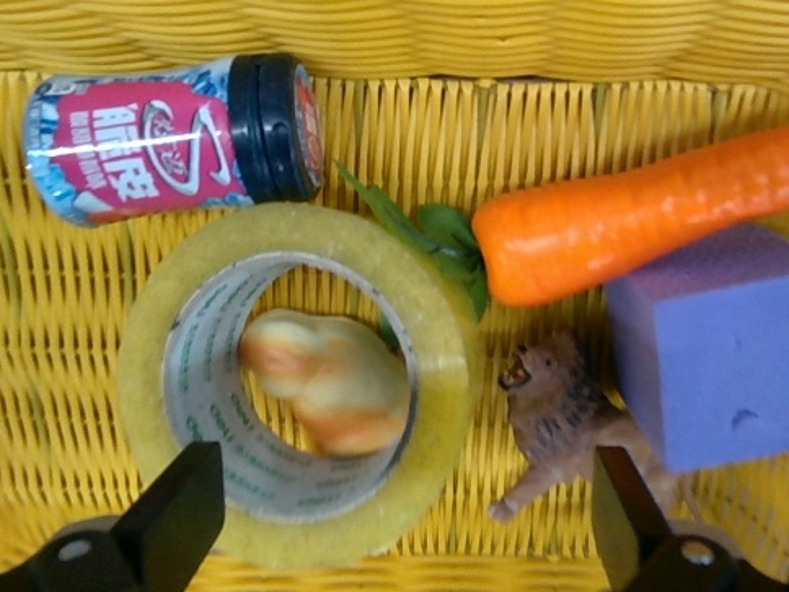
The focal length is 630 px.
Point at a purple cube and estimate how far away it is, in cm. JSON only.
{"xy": [729, 344], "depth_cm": 19.7}
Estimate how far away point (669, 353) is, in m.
0.197
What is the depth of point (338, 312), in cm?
25.0
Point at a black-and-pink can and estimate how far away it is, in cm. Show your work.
Position in the image: (167, 137)
Edge pixels: (164, 74), (180, 210)
Size in pixels = √((180 - 164)² + (210 - 74)²) = 137 px
True size ≈ 4.1 cm
Distance from the camera = focal length · true size / size in pixels = 630 · 4.1 / 137 = 18.9 cm
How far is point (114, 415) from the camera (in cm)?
26.5
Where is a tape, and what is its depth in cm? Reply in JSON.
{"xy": [323, 530], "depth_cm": 19.0}
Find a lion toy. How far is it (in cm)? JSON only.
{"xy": [558, 415], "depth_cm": 23.7}
